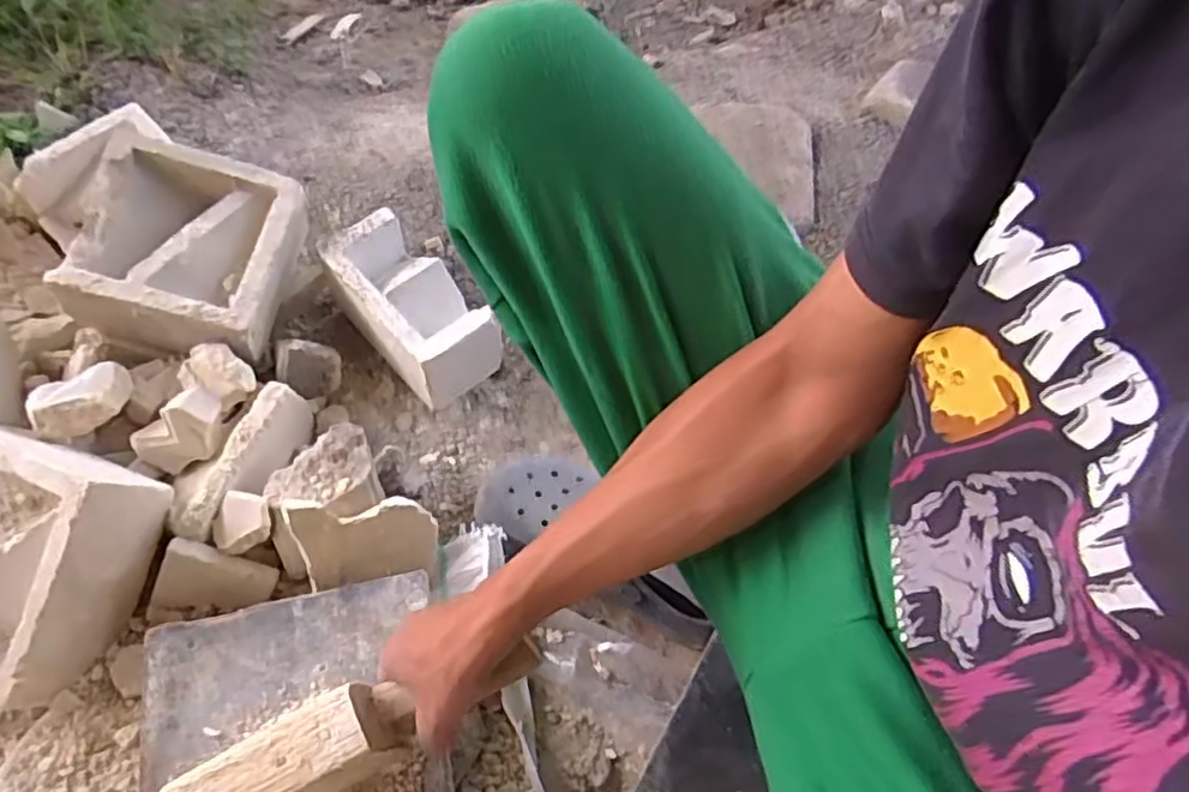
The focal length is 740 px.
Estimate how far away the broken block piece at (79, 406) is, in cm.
73.1
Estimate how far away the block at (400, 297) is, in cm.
82.9
